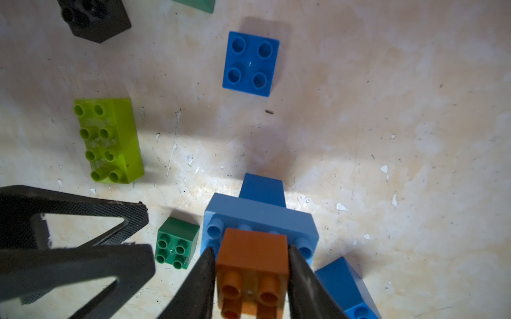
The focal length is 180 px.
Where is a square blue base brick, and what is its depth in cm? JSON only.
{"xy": [251, 55], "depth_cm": 11.2}
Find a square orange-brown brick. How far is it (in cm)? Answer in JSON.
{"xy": [252, 263], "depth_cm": 7.7}
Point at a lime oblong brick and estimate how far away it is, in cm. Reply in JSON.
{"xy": [105, 116], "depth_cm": 13.2}
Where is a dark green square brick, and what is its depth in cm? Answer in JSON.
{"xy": [178, 233], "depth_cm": 15.9}
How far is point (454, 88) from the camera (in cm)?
12.0
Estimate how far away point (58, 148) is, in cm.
16.8
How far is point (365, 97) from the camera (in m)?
0.128
